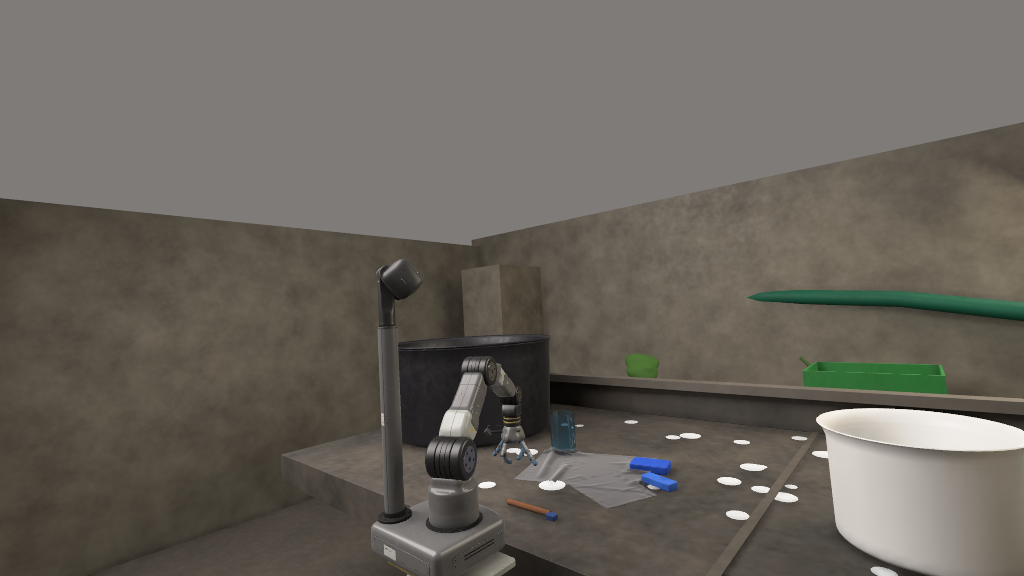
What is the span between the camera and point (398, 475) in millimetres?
1207

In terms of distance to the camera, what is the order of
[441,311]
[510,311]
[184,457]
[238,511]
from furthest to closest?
[441,311] > [510,311] > [238,511] > [184,457]

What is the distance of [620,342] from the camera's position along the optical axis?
14.178 ft

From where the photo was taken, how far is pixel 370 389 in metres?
4.341

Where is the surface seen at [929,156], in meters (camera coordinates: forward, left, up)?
(2.895, -2.644, 0.833)

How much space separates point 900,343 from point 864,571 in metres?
2.549

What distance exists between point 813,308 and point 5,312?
5.150m

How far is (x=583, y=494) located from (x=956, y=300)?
2.730m

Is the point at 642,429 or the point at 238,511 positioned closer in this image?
the point at 642,429

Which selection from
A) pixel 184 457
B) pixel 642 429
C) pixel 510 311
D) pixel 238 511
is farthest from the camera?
pixel 510 311

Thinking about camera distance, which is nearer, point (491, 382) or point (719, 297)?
point (491, 382)

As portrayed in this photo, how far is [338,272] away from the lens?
4191mm

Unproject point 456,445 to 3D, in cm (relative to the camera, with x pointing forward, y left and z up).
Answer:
(115.3, 14.0, -39.7)

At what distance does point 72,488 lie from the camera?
279.4cm

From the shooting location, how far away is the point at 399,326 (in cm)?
463.7

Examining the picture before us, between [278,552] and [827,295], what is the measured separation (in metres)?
4.093

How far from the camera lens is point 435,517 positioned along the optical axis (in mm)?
1132

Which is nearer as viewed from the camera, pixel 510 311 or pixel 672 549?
pixel 672 549

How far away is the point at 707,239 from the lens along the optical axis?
3797mm

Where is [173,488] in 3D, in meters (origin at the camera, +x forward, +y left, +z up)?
(3.163, 2.342, -1.387)

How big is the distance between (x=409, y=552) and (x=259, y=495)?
318.8cm

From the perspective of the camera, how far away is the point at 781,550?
121.3cm

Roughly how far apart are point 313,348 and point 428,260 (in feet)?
5.048
